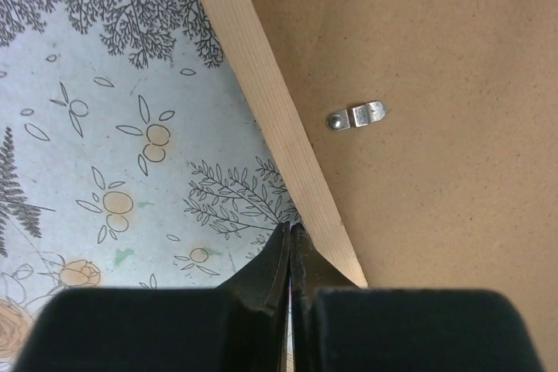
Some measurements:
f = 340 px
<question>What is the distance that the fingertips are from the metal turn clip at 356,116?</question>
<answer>5.7 centimeters</answer>
